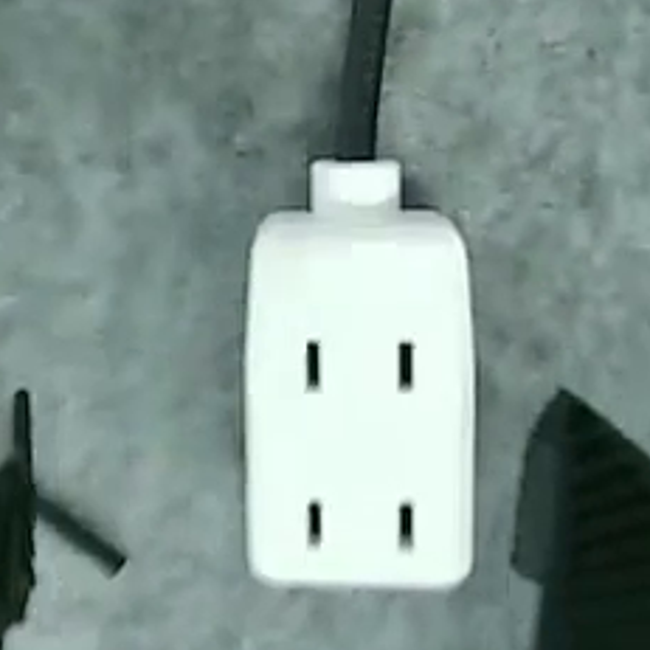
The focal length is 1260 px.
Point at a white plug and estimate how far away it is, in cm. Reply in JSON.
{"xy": [361, 367], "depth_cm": 15.6}
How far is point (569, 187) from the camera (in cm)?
17.5
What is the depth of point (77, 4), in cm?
17.6
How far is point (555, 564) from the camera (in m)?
0.10
